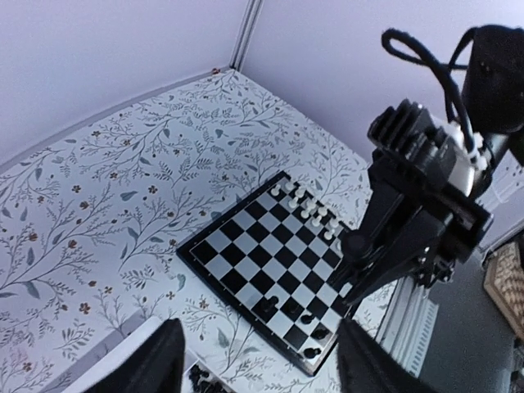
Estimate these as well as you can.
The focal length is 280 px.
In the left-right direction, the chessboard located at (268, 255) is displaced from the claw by 1.2 cm right.
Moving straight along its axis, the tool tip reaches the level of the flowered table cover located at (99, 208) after 30.0 cm.
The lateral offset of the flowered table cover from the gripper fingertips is 27.0 cm left.
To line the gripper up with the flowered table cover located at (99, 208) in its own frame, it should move 27.0 cm left and 11.5 cm down.
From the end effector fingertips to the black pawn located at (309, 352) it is 32.8 cm.
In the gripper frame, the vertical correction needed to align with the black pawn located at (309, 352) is 27.7 cm down.
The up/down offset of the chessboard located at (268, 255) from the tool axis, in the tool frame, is 19.7 cm down.
